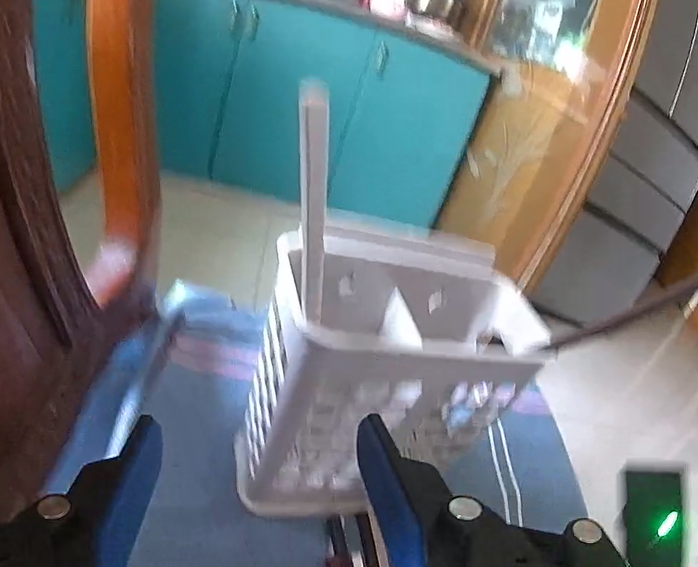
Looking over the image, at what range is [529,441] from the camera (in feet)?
1.155

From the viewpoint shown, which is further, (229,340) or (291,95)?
(291,95)

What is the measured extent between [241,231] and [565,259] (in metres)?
1.221

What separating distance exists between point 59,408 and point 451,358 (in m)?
0.168

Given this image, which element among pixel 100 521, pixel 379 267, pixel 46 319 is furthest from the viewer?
pixel 379 267

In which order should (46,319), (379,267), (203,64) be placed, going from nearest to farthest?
1. (46,319)
2. (379,267)
3. (203,64)

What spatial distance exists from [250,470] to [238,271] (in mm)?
1005

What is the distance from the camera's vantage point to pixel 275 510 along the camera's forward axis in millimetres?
231

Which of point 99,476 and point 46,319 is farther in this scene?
point 46,319

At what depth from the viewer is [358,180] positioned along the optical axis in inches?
59.61

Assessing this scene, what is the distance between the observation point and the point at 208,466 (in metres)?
0.242

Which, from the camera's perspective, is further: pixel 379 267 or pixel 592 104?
pixel 592 104

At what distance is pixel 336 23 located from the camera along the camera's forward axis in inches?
46.85

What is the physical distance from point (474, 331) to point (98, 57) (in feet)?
0.775

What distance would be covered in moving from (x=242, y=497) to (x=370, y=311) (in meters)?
0.136

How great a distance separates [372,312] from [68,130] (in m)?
1.214

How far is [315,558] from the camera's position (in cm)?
22.0

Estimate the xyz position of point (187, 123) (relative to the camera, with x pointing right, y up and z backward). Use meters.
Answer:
(-0.511, 0.541, -1.308)

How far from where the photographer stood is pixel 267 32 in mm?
1178

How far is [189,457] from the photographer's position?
0.794 feet

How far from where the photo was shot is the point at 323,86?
130.3 centimetres

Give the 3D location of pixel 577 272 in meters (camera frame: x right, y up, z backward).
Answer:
(0.941, 0.058, -1.609)

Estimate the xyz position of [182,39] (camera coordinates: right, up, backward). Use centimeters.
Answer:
(-47.6, 78.1, -114.2)
